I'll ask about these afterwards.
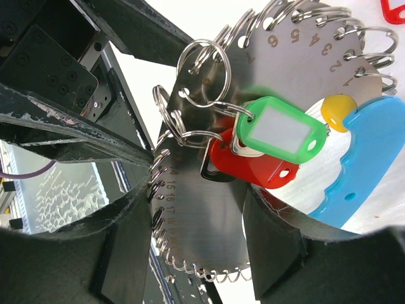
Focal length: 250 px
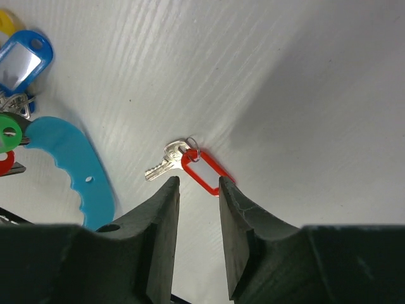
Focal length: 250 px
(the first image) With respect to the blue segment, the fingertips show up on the left side of the frame.
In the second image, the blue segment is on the left.
